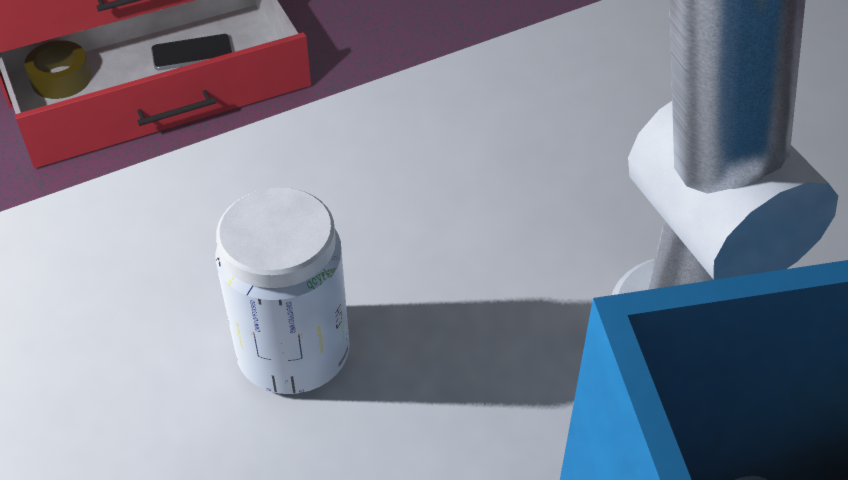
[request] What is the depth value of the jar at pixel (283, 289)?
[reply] 61.3 cm
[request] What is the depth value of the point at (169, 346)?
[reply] 71.4 cm
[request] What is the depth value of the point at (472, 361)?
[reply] 70.6 cm
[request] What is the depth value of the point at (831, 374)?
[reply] 51.8 cm
